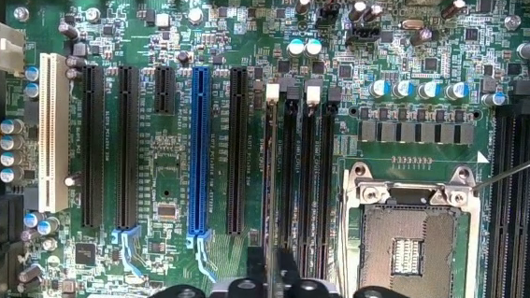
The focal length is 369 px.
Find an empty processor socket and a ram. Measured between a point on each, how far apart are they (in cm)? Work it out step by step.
Empty processor socket: at (405, 250), depth: about 20.2 cm
Ram: at (267, 205), depth: about 20.3 cm
Difference in the image plane: about 8.0 cm
Depth difference = 20.3 - 20.2 = 0.1 cm
Distance = sqrt(difference in the image plane^2 + depth difference^2) = sqrt(8.0^2 + 0.1^2) = 8.0 cm
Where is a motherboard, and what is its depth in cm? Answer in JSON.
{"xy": [164, 195], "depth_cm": 20.9}
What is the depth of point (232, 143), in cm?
20.2
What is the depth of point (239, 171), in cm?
20.3
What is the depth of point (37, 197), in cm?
21.0
